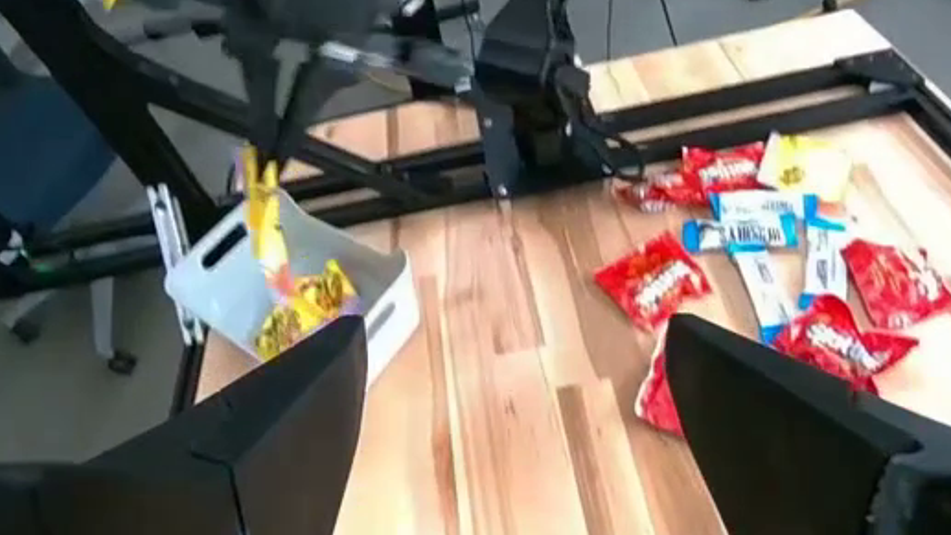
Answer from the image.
What forward distance along the approach axis separates the fingertips from the held packet at (260, 212)?
A) 41.7 cm
B) 24.3 cm
C) 14.1 cm
-> B
Which way to the held packet at (260, 212) from the tool tip, left or right?
A) right
B) left
-> B
